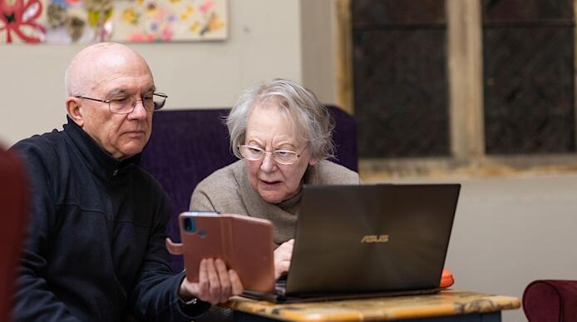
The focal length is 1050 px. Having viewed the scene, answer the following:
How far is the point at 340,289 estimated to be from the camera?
2.21m

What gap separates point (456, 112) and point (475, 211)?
0.51m

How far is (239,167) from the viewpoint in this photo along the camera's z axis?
296 centimetres

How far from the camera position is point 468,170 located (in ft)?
14.6

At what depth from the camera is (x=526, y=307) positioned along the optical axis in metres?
2.93

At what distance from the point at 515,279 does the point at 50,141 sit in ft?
7.35

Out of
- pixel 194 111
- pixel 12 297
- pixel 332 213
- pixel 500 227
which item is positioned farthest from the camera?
pixel 500 227

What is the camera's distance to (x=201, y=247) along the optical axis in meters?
2.21

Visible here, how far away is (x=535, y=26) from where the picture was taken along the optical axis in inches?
176

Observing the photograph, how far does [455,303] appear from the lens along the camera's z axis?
7.02ft

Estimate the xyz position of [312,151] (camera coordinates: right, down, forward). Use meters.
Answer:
(0.06, -0.02, 2.85)

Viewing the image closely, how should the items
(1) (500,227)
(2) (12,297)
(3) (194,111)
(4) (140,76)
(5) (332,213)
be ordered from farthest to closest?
(1) (500,227) > (3) (194,111) > (4) (140,76) > (5) (332,213) > (2) (12,297)

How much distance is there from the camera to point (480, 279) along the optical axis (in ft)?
13.6

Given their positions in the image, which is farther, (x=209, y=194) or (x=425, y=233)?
(x=209, y=194)

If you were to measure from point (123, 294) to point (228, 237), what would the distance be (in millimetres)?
557

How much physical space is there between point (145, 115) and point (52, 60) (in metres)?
1.38

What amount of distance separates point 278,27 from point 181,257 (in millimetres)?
1057

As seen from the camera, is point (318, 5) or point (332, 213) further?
point (318, 5)

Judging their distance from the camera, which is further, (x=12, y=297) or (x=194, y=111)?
(x=194, y=111)

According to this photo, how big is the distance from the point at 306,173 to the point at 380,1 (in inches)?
65.2

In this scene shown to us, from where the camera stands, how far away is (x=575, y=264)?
415 cm

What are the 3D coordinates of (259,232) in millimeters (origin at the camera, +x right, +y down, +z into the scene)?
(-58, 144, 2111)

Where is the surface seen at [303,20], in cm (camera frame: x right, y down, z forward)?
(6, -55, 408)
